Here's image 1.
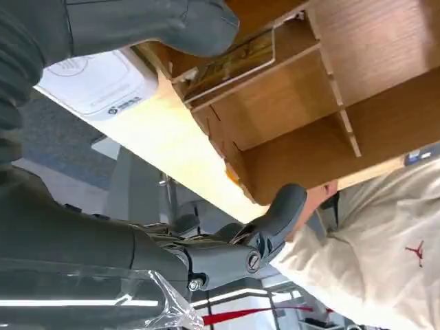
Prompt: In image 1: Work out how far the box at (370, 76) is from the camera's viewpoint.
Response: Approximately 0.239 meters.

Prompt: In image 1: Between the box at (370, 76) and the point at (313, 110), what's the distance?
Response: Looks like 0.052 meters.

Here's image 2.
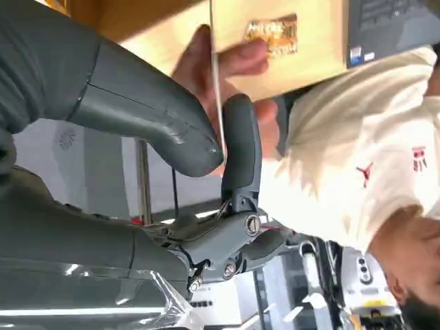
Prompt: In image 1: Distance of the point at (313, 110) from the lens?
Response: I'd estimate 0.258 meters.

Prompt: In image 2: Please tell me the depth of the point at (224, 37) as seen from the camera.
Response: I'd say 0.399 meters.

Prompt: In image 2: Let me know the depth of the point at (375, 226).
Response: The point at (375, 226) sits about 0.607 meters away.

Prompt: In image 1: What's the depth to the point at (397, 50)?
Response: Depth: 0.227 meters.

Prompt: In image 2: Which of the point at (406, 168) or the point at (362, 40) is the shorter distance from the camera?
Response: The point at (362, 40) is nearer the lens.

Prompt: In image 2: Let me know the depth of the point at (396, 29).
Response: The depth is 0.421 meters.

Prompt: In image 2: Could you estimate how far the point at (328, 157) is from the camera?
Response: The depth is 0.636 meters.

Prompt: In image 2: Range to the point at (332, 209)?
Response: Somewhere near 0.624 meters.

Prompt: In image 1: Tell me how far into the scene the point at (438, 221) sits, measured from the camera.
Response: Somewhere near 0.670 meters.

